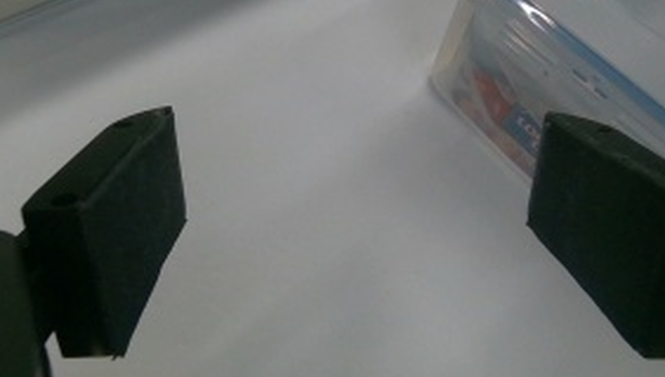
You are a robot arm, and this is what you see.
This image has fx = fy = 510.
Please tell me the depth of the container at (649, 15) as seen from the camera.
15.3 centimeters.
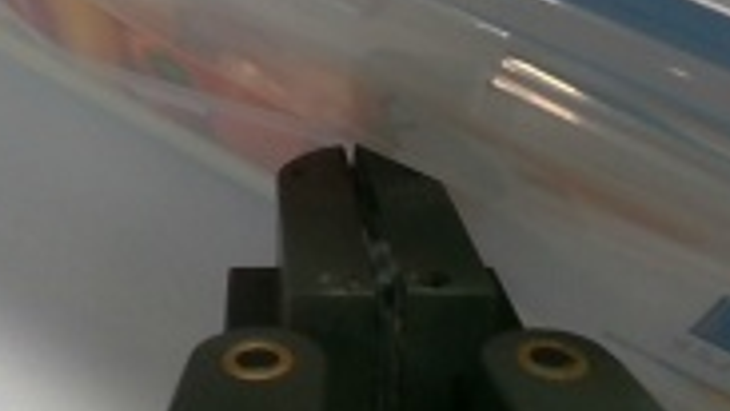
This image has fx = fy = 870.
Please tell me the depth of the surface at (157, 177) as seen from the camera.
15.5 centimeters.
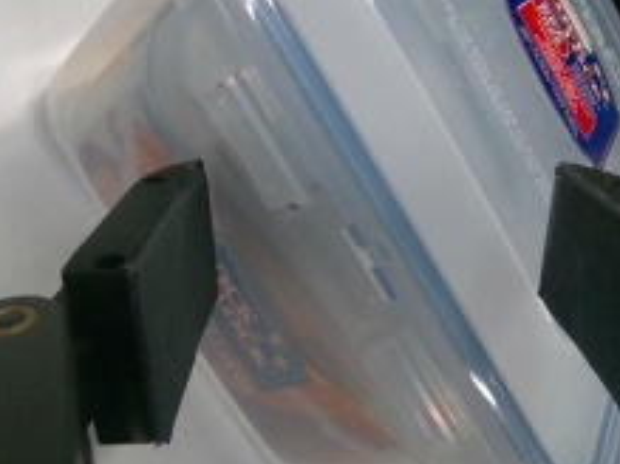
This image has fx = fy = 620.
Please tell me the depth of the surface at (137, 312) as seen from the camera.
6.9 centimeters.
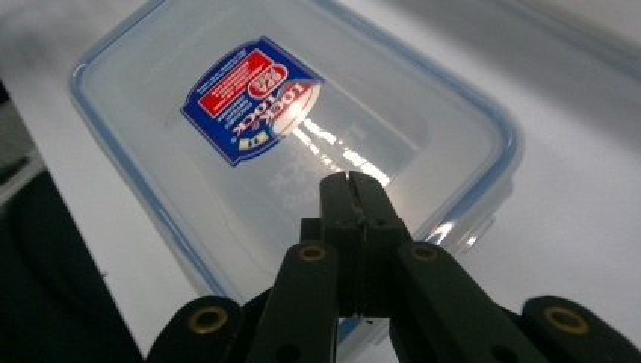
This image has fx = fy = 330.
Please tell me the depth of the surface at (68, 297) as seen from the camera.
26.9 centimeters.
